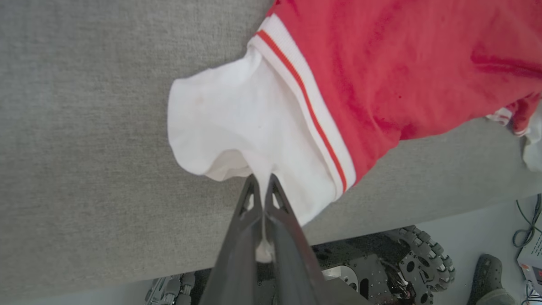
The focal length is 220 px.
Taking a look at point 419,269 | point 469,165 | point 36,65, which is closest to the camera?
point 36,65

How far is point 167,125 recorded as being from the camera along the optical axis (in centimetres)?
11.6

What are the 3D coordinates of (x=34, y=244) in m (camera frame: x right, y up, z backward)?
(-0.127, -0.050, -0.112)

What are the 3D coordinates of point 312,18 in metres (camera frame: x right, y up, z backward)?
(0.023, 0.074, -0.121)

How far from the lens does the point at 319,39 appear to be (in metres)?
0.127

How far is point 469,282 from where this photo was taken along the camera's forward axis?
0.907m

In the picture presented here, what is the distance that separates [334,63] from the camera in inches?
5.28

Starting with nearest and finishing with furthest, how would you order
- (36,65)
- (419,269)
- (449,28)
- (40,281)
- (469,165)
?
(36,65), (40,281), (449,28), (469,165), (419,269)

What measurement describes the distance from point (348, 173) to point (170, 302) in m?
0.314

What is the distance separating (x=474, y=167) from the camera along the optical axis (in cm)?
21.1

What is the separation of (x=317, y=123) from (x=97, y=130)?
4.62 inches

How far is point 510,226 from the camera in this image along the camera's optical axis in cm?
96.6

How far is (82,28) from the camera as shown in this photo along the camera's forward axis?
3.70 inches

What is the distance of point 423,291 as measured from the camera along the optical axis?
0.516 metres

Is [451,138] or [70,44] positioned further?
[451,138]

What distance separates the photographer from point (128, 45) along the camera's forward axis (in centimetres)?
10.2

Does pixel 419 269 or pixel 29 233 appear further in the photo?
pixel 419 269

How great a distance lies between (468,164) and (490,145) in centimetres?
3.2

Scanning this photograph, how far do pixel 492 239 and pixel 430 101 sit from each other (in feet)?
3.937

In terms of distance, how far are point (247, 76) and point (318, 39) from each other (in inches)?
1.82

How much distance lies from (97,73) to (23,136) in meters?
0.045

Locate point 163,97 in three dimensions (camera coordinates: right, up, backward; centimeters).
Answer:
(-5.5, 2.8, -11.3)

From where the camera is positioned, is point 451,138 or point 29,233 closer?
point 29,233
